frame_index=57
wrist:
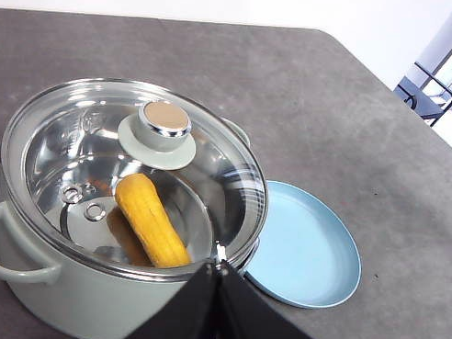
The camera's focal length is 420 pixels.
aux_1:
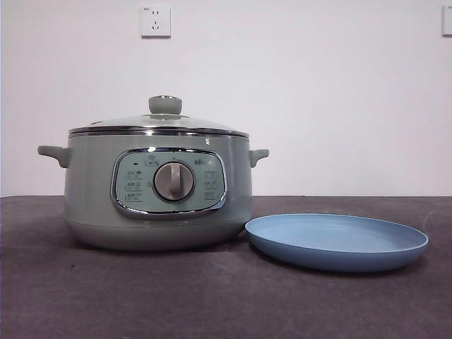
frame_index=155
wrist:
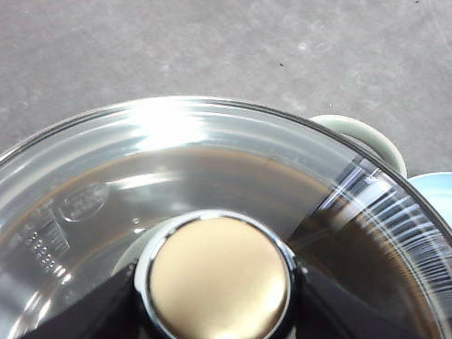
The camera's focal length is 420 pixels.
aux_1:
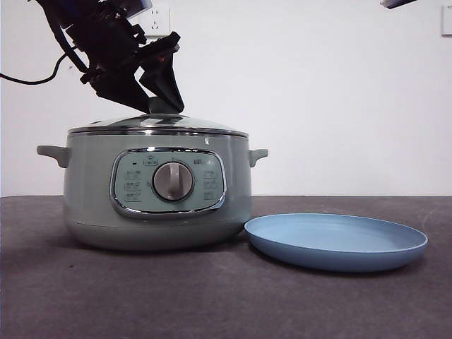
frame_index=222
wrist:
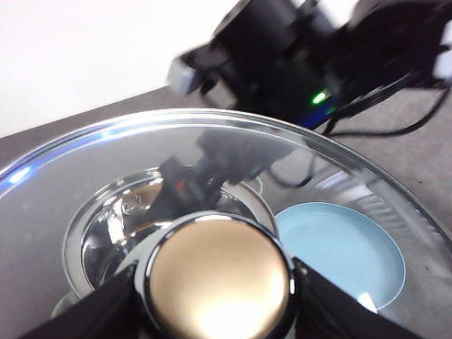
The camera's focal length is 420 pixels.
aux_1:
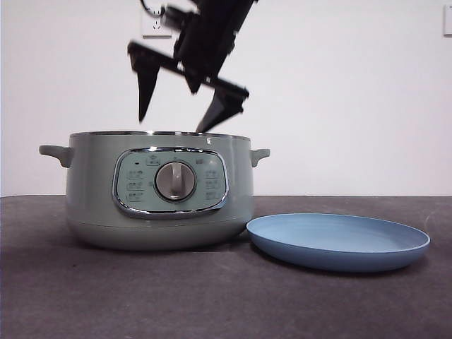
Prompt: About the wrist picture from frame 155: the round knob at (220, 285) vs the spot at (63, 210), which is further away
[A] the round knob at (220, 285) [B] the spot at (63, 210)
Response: [B]

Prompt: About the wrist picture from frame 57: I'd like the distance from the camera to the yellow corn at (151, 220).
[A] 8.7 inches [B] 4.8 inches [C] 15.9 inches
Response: [C]

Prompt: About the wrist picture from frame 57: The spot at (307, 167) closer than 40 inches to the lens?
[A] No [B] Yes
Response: [B]

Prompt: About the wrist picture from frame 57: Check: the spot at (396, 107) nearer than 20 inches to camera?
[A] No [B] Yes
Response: [A]

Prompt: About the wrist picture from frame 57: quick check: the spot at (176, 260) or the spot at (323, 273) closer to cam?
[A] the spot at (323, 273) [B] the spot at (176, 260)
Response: [B]

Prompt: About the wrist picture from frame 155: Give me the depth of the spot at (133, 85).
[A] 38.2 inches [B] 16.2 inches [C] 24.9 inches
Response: [B]

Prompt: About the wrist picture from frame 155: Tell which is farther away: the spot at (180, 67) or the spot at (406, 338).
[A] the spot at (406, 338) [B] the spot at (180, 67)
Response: [B]

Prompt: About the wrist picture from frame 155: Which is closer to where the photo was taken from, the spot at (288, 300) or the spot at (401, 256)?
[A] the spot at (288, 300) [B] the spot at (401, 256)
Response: [A]

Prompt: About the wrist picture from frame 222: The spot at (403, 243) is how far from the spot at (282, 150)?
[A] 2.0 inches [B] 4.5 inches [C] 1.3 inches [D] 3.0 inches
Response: [D]

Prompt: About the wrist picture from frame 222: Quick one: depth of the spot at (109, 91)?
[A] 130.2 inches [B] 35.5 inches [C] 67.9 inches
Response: [B]

